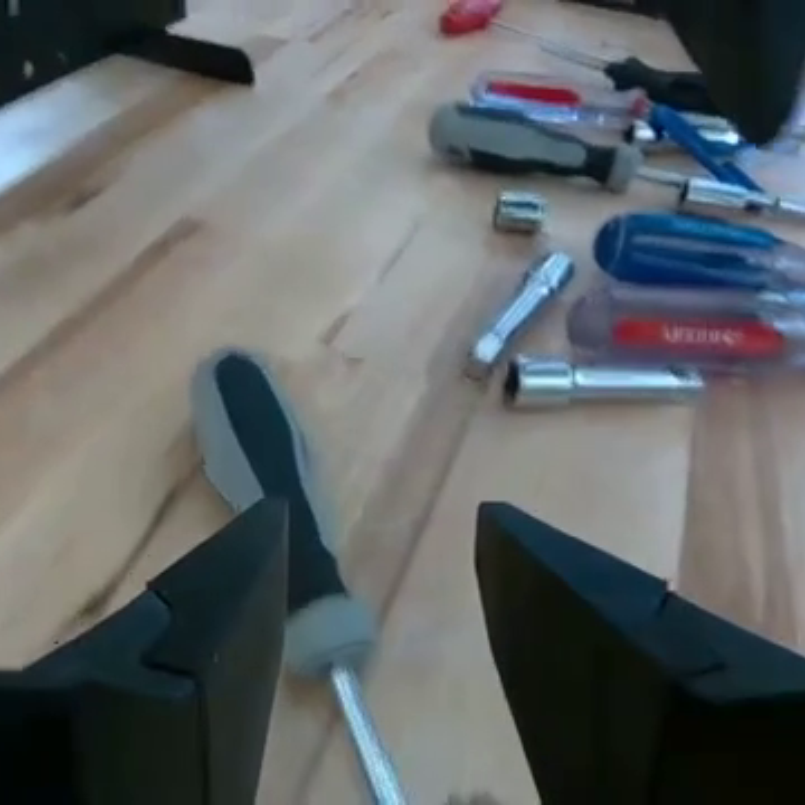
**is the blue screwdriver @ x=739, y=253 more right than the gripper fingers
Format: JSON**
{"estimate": true}

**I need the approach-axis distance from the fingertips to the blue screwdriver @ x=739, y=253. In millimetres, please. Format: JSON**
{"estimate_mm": 188}

